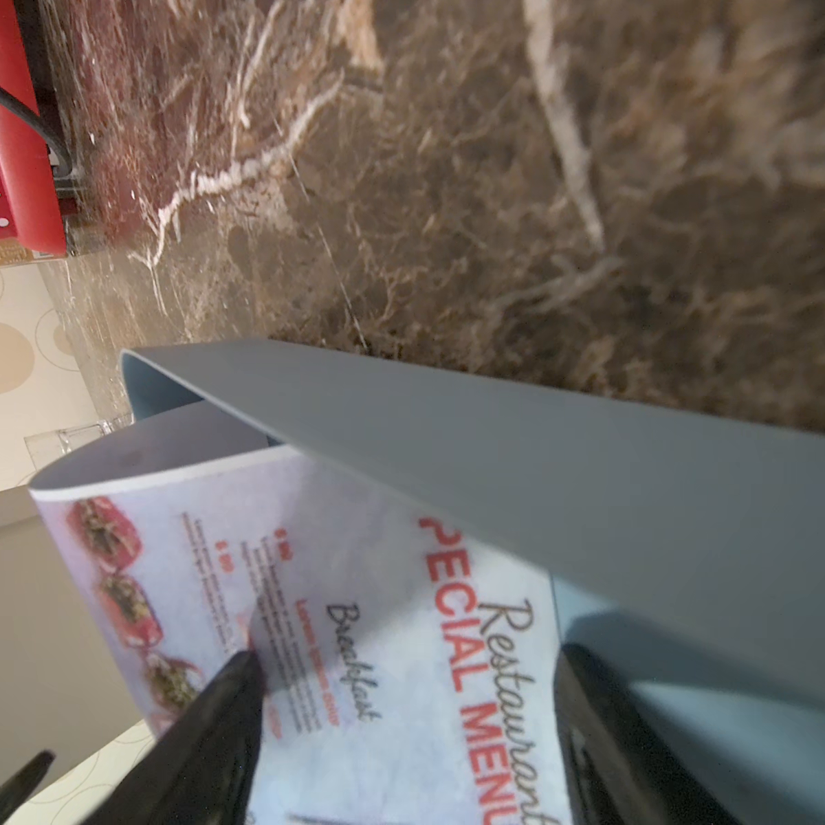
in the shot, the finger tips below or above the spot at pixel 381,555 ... below
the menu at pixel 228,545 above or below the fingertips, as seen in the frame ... above
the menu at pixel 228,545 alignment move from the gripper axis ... left 36 millimetres; up 25 millimetres
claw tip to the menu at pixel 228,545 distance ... 44 millimetres
